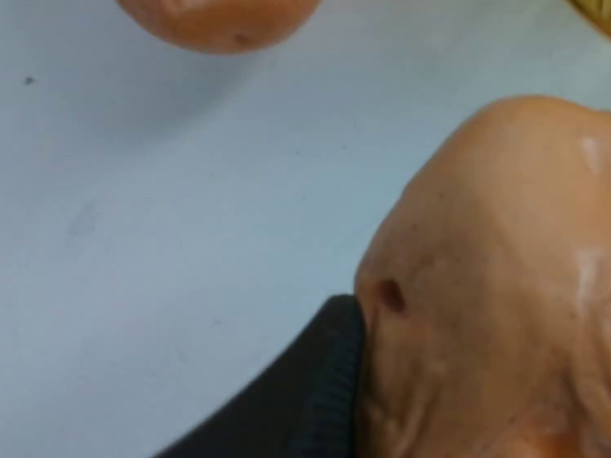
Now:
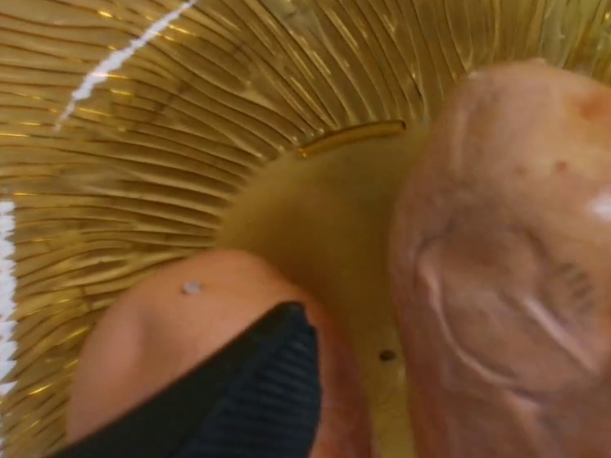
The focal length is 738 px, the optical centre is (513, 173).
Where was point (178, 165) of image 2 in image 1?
out of view
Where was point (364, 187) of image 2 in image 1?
out of view
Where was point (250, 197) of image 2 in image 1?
out of view
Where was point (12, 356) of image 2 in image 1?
out of view
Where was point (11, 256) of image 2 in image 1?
out of view
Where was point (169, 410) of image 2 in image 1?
on the gripper
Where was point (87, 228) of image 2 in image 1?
out of view
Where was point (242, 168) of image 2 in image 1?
out of view
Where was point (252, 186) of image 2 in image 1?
out of view
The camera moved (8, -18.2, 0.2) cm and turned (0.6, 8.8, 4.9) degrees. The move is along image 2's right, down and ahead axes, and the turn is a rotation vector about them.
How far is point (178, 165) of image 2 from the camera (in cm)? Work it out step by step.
In image 1: out of view, so can't triangulate
Estimated depth ≈ 17.4 cm
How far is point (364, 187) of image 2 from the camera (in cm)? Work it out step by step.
In image 1: out of view, so can't triangulate
Estimated depth ≈ 18.5 cm
